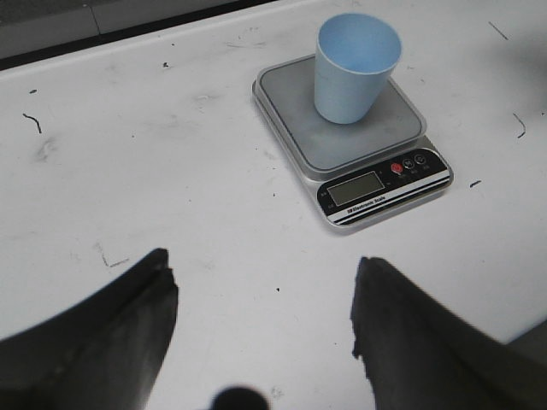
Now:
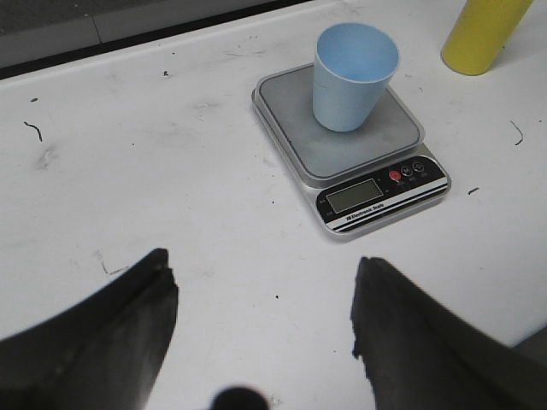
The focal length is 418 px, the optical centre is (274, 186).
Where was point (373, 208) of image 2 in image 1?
[374, 201]
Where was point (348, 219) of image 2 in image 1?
[349, 211]
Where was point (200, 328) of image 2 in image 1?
[201, 321]
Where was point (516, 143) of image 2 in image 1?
[519, 136]
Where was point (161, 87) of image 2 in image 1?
[160, 79]
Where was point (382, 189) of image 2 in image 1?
[383, 181]
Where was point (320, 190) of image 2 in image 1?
[321, 182]
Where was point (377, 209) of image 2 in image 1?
[378, 202]
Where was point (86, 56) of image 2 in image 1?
[85, 48]
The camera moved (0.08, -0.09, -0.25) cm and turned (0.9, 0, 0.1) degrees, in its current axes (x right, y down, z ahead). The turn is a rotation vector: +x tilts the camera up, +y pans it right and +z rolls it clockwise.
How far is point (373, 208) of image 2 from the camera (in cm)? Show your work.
Match in image 1: (374, 201)
Lens distortion: small
Without the rotation = (374, 201) rotated by (-0.9, 0, -0.1) degrees = (374, 207)
Parallax in x = 374 - 373 = 1 px, too small to triangulate
Depth by eye ≈ 40.4 cm
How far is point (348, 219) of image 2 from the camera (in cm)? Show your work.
Match in image 1: (349, 211)
Lens distortion: small
Without the rotation = (349, 211) rotated by (-0.9, 0, -0.1) degrees = (349, 217)
Parallax in y = 217 - 219 = -2 px, too small to triangulate
Depth by eye ≈ 39.5 cm
